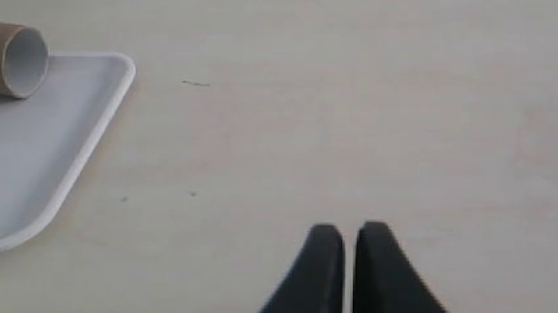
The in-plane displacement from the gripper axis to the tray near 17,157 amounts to 211 mm left and 107 mm down.
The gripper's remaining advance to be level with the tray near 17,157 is 276 mm.
